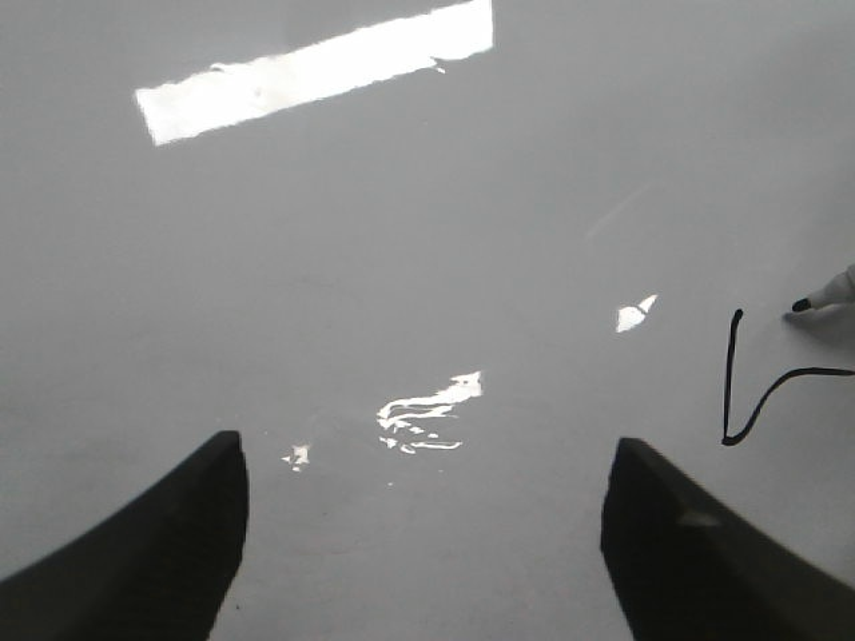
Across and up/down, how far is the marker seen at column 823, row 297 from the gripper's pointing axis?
right 168 mm, then down 27 mm
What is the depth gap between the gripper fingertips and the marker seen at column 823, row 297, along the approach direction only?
162 mm
